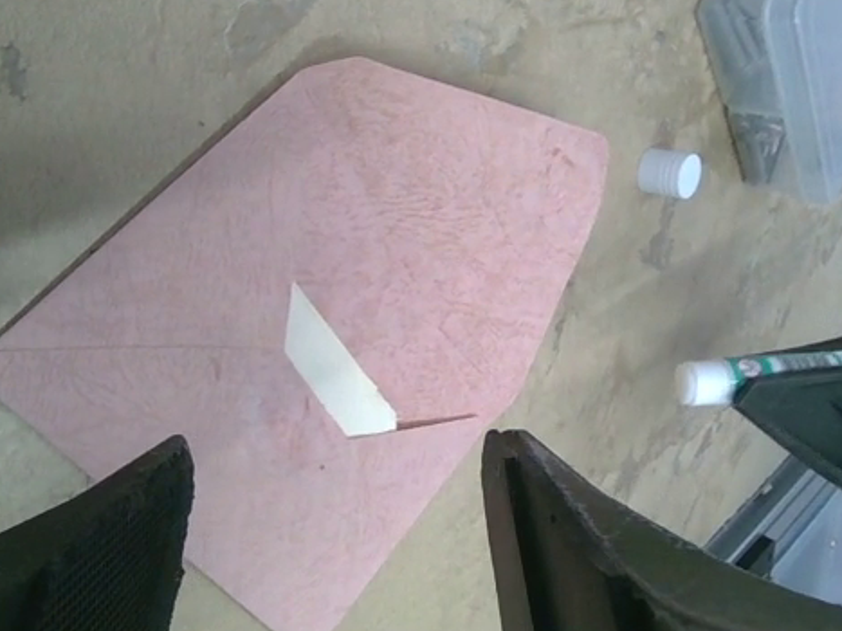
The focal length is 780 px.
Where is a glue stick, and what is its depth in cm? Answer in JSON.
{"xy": [713, 379], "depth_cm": 29.8}
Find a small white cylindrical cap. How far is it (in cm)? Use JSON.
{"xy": [669, 173], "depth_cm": 33.3}
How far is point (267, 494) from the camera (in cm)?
23.9
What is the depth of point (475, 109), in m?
0.236
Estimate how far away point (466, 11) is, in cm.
24.6
